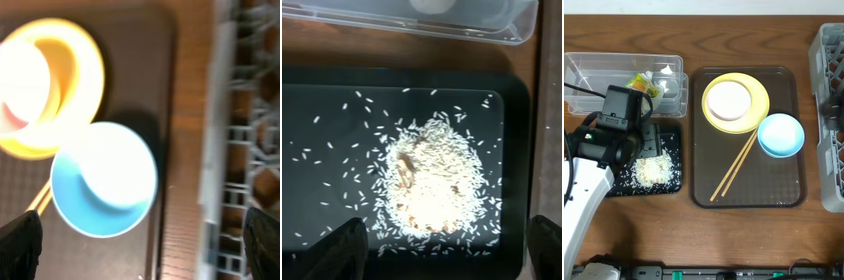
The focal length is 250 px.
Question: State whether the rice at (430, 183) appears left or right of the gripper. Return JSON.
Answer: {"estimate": "left"}

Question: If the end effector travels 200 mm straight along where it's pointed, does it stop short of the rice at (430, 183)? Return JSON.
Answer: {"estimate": false}

